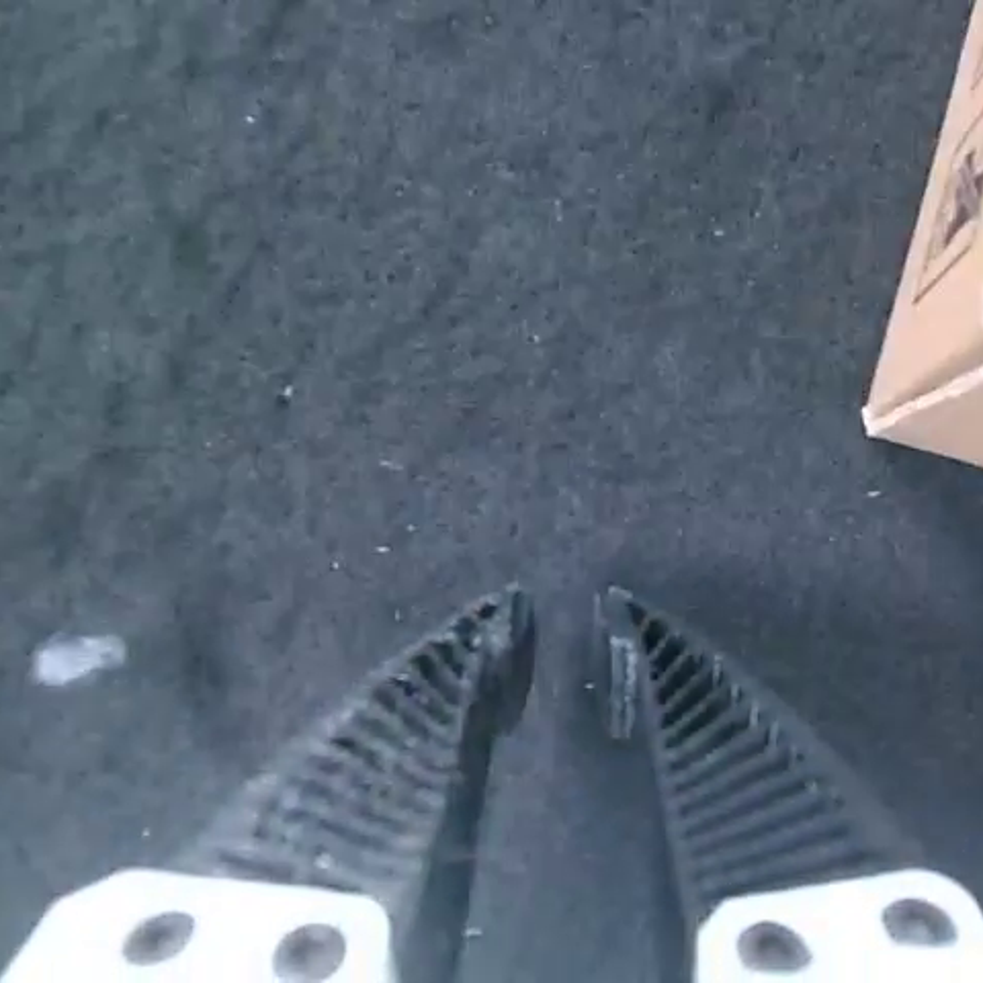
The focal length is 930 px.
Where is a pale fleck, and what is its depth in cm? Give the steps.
Pixel: (72, 656)
Edges: (31, 660), (125, 660)
Size in the image = 125 − 31 = 94 px
Physical size ≈ 1.5 cm
Distance = focal length × physical size / size in the image = 930 × 1.5 / 94 = 14.8 cm
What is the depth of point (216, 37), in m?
0.153
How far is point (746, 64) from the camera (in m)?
0.148
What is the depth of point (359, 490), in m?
0.146
